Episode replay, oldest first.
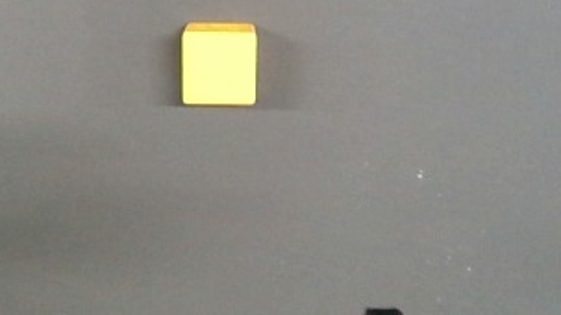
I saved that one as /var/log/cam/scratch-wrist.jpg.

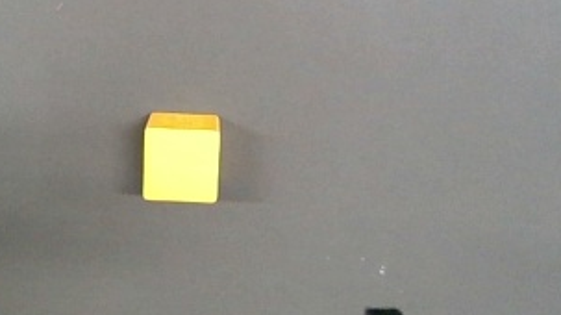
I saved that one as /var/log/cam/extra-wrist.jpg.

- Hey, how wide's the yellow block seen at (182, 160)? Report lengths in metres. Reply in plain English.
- The yellow block seen at (182, 160) measures 0.053 meters across.
